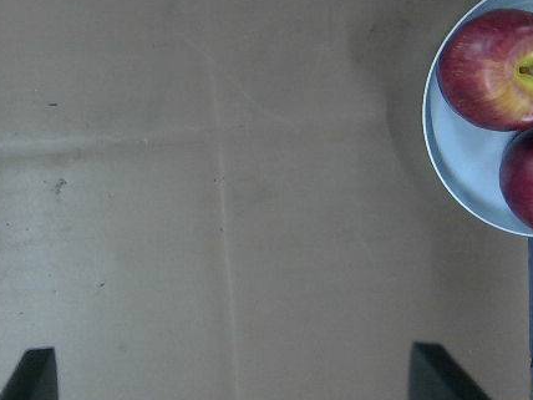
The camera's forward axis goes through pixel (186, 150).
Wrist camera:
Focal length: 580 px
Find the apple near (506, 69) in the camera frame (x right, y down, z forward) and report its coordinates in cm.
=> (19.3, -4.9, 35.0)
